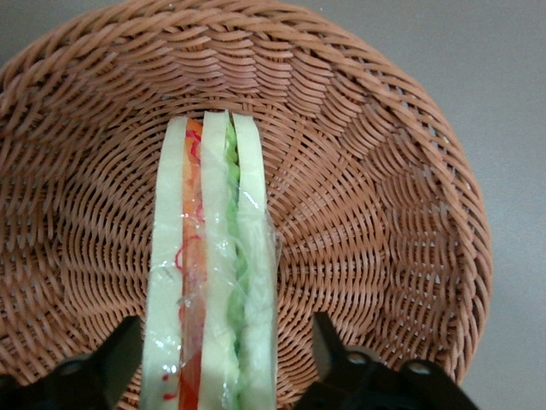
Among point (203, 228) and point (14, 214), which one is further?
point (14, 214)

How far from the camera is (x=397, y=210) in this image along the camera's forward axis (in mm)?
197

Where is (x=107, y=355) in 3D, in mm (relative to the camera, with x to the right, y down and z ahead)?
(-58, 51, 114)

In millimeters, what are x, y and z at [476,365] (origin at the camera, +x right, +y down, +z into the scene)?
(150, 116, 245)

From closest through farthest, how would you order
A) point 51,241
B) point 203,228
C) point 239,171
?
point 203,228 → point 239,171 → point 51,241

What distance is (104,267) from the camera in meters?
0.213

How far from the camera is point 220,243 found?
0.436 ft

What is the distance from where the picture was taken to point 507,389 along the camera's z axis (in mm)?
250

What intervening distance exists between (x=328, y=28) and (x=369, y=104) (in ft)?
0.131

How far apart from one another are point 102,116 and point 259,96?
0.090 m

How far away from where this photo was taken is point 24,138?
0.559 ft

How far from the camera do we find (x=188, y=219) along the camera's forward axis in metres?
0.139

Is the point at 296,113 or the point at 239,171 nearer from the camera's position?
the point at 239,171

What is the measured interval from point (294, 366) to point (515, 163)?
0.656 ft

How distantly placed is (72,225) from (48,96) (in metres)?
0.084

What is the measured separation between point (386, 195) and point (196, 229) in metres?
0.118

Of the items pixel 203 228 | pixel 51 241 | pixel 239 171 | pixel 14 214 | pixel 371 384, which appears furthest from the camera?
pixel 51 241

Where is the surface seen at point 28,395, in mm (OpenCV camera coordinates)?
(-74, 56, 99)

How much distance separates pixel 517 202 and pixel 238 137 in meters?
0.191

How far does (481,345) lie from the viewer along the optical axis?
24.2cm

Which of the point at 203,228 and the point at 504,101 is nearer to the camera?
the point at 203,228

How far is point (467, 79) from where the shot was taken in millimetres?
203

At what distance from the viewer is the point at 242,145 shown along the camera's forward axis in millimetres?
164
